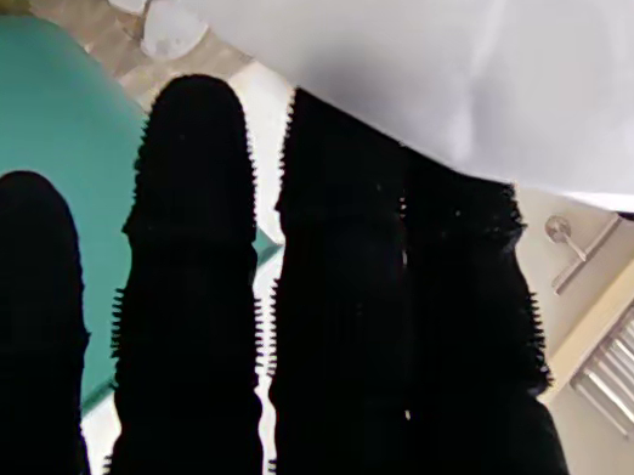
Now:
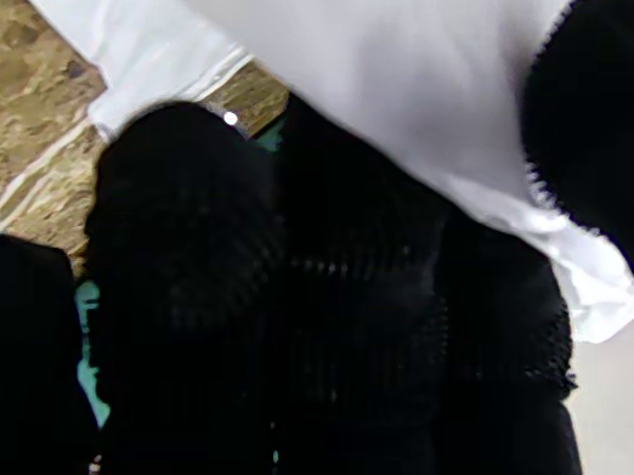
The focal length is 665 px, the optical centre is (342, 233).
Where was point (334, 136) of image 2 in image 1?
moved
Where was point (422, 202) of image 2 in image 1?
moved
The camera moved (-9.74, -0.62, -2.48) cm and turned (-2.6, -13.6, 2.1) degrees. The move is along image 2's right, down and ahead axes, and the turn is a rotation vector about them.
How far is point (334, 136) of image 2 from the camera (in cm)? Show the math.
Match in image 1: it moved, so can't triangulate
Depth ≈ 9.2 cm
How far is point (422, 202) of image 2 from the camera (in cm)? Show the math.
Match in image 1: it moved, so can't triangulate
Depth ≈ 9.2 cm
